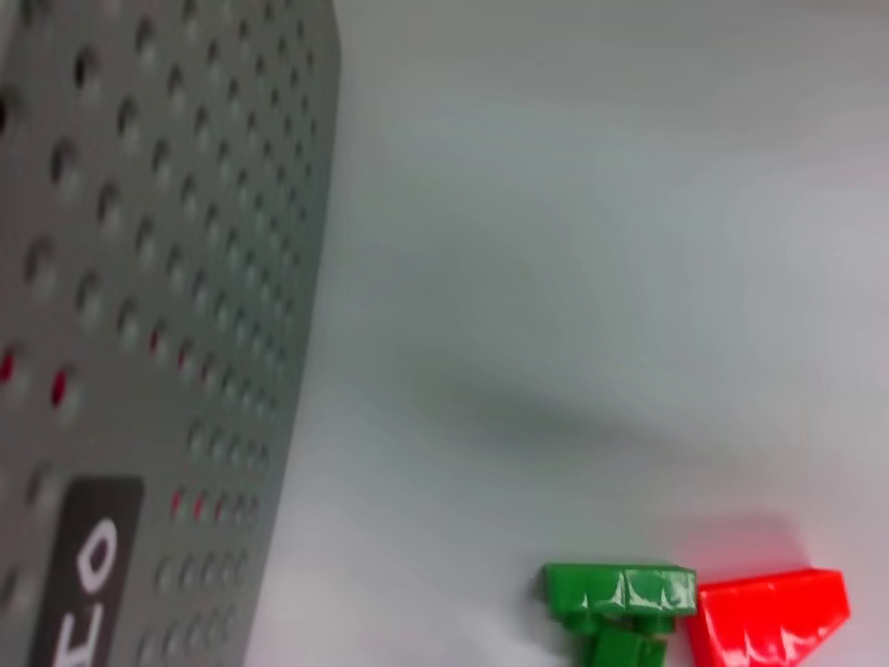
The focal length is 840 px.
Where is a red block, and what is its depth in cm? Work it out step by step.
Pixel: (760, 621)
Endpoints: (689, 634), (849, 610)
Size in the image = sqrt((849 - 689)**2 + (634 - 610)**2) = 162 px
True size ~ 3.4 cm
Depth = focal length * true size / size in the image = 840 * 3.4 / 162 = 17.6 cm
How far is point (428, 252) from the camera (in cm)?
21.9
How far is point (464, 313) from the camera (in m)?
0.215
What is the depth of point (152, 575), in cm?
12.2
